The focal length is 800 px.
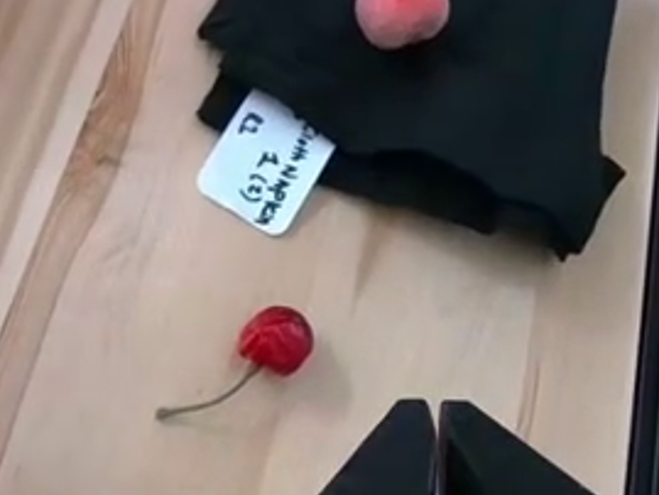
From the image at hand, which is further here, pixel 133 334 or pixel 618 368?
pixel 618 368

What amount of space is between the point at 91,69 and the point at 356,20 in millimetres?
101

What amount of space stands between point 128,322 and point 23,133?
7.0cm

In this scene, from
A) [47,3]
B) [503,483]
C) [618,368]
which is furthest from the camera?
[618,368]

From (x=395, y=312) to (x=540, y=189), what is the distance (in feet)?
0.225

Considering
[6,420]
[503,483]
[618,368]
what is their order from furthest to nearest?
1. [618,368]
2. [6,420]
3. [503,483]

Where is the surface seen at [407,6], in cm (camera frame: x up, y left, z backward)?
(8.8, -2.9, -29.5)

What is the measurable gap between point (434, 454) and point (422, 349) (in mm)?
202

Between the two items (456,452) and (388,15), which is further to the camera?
(388,15)

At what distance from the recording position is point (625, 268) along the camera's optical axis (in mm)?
330

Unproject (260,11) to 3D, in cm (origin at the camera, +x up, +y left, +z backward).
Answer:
(8.7, 2.5, -30.2)

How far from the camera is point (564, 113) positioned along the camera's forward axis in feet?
1.019

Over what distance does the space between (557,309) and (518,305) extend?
0.018m

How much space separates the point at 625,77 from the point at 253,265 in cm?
20.3

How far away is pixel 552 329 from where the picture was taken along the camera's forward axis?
30.8 cm

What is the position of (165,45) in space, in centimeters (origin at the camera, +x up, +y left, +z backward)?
(7.1, 5.7, -29.0)

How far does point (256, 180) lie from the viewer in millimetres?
283

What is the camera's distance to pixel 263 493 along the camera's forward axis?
25.3cm

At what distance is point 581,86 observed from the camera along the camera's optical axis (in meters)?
0.320

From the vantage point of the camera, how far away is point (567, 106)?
31.4cm

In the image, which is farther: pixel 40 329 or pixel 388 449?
pixel 40 329

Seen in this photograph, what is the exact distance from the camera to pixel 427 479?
3.07 inches

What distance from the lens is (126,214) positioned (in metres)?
0.266
